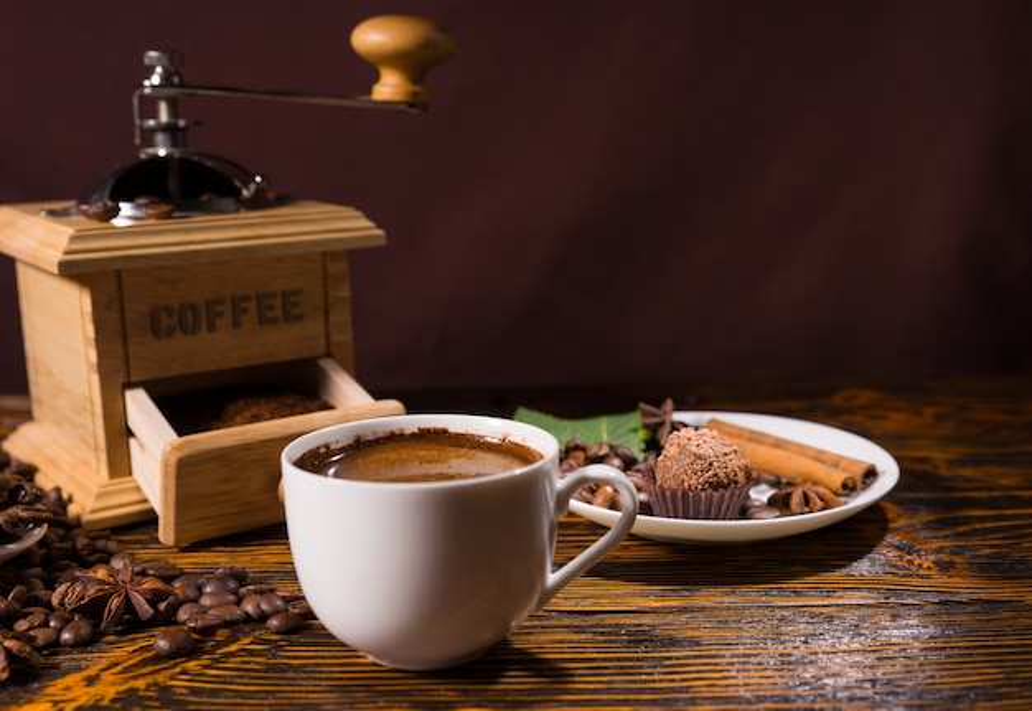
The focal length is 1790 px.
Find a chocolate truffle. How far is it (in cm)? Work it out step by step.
Location: (699, 477)
Edge pixels: (647, 482), (750, 472)
Apparent size = sqrt((750 - 647)^2 + (482 - 472)^2) = 103 px
Real size: about 3.8 cm
Depth = focal length * real size / apparent size = 1790 * 3.8 / 103 = 66.0 cm
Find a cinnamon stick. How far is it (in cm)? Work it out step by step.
Location: (798, 459)
Edge pixels: (706, 426), (872, 480)
Apparent size = sqrt((872 - 706)^2 + (480 - 426)^2) = 175 px
Real size: about 6.8 cm
Depth = focal length * real size / apparent size = 1790 * 6.8 / 175 = 69.6 cm
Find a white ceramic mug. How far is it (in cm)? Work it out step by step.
Location: (436, 543)
Edge pixels: (294, 563), (633, 520)
Apparent size = sqrt((633 - 294)^2 + (563 - 520)^2) = 342 px
Real size: about 10.2 cm
Depth = focal length * real size / apparent size = 1790 * 10.2 / 342 = 53.4 cm
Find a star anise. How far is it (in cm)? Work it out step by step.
Location: (112, 596)
Edge pixels: (55, 596), (173, 594)
Apparent size = sqrt((173 - 55)^2 + (596 - 594)^2) = 118 px
Real size: about 3.9 cm
Depth = focal length * real size / apparent size = 1790 * 3.9 / 118 = 59.2 cm
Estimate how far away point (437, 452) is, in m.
0.577
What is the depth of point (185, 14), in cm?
93.5
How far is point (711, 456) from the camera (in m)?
0.650
